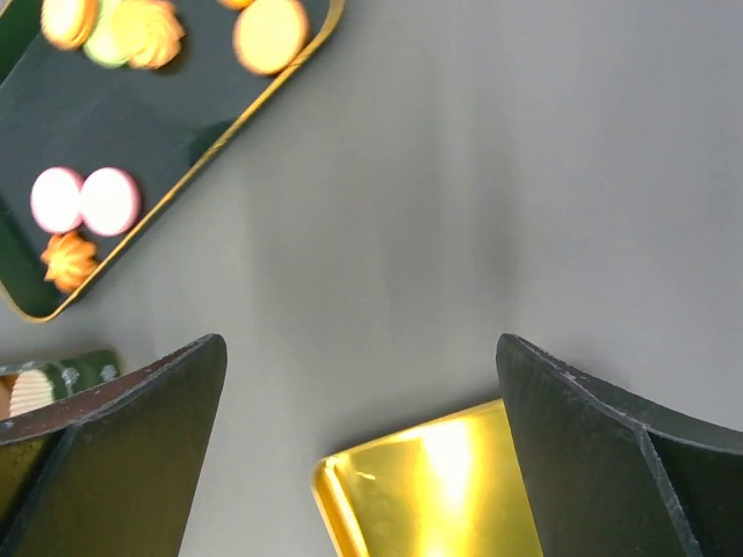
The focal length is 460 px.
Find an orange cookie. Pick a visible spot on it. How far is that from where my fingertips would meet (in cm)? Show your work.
Where the fingertips would meet: pixel (359, 344), depth ≈ 14.9 cm
Orange cookie: pixel (272, 28), depth ≈ 26.0 cm
Ahead = object depth − fingertip depth = 26.0 − 14.9 = 11.1 cm
Right of the fingertips ≈ -5.3 cm
Down from the fingertips ≈ -16.6 cm
Straight-line distance = √(ahead² + right² + down²) = √(11.1² + (-5.3)² + (-16.6)²) = 20.7 cm
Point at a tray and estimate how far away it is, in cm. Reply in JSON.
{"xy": [84, 116], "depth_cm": 31.7}
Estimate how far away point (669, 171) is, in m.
0.220
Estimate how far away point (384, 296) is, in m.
0.266
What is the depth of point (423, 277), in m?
0.259
